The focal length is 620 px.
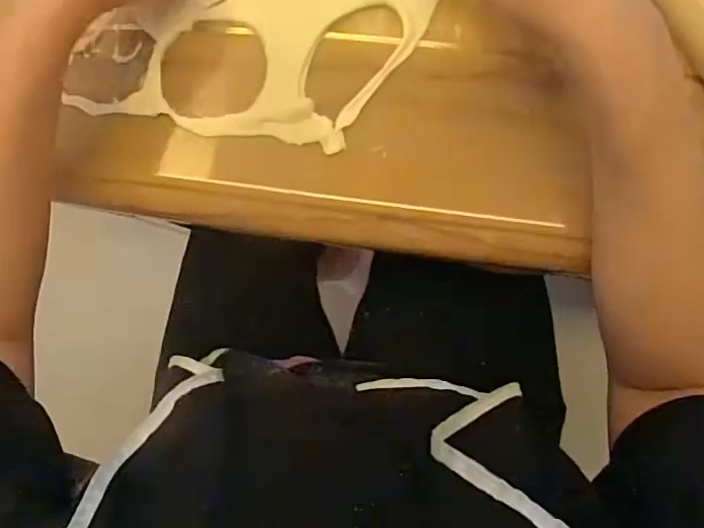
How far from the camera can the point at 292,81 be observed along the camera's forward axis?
361 millimetres

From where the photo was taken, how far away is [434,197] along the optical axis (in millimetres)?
359

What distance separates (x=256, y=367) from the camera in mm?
343

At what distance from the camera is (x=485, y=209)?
1.178 feet

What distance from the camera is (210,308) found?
66.0cm

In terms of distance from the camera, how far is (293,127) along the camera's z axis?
35.9 centimetres

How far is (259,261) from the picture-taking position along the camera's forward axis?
2.246ft
